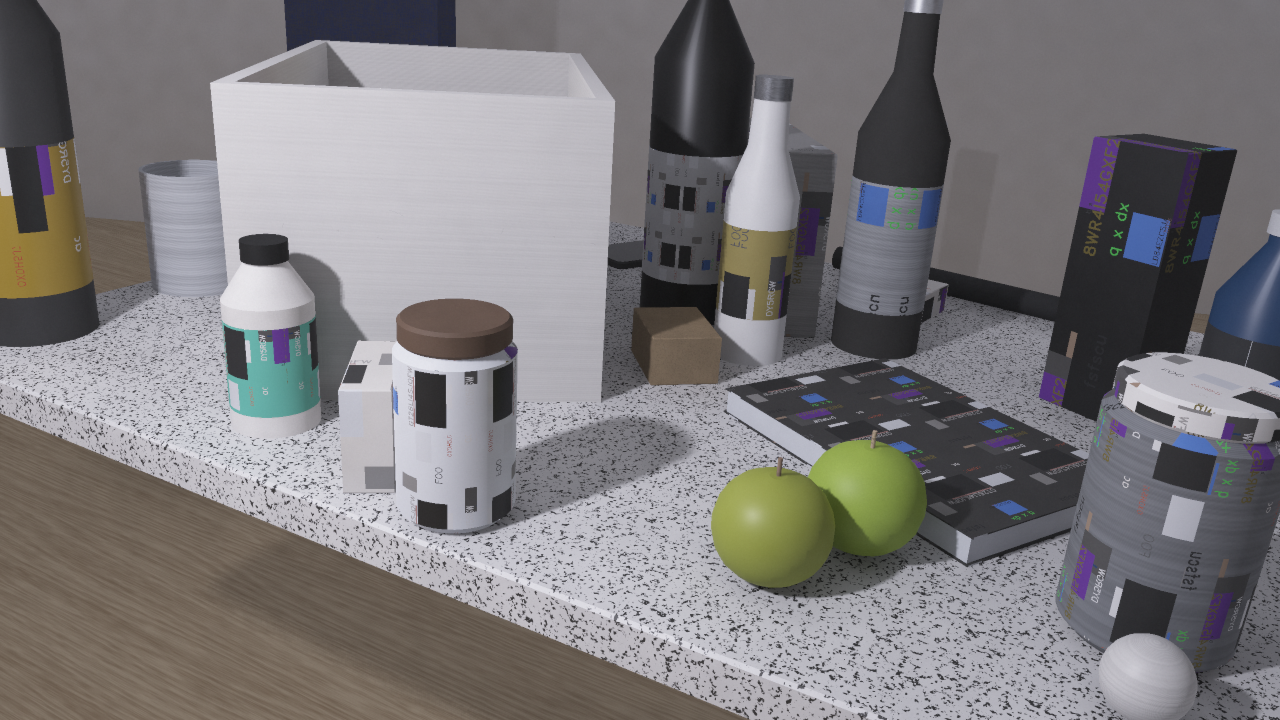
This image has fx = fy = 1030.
- the jar at (1175,506) camera depth: 46.6 centimetres
- camera range to the bottle at (270,343): 65.7 centimetres
- depth gap pixel (470,321) vs the ball at (1147,678): 11.2 centimetres
- farthest of the box at (1133,260) and pixel (736,513): the box at (1133,260)
- farther item, pixel (983,553) vs pixel (941,693): pixel (983,553)
- deeper object, pixel (1155,231) vs pixel (359,368): pixel (1155,231)
